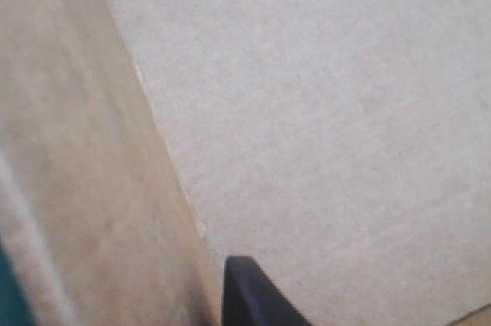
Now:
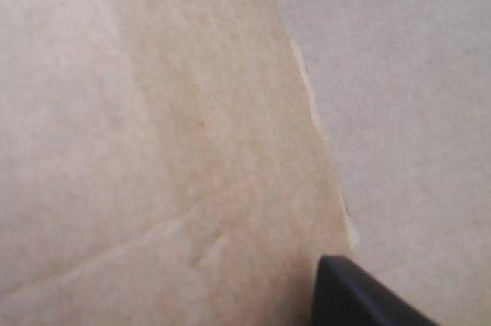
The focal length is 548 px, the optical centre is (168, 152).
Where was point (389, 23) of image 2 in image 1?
out of view
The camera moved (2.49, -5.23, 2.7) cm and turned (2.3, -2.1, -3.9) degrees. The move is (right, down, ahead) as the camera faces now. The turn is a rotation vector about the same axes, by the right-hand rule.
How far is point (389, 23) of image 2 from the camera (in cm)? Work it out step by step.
Same point in image 1: out of view, so can't triangulate
Estimated depth ~ 17.7 cm
